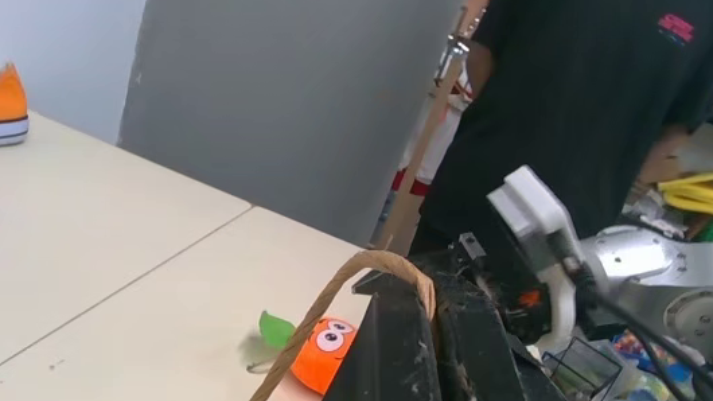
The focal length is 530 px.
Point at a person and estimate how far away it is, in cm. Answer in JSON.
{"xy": [596, 76], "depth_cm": 87.8}
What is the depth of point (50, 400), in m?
0.300
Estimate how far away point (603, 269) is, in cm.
31.8
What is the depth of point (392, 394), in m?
0.061
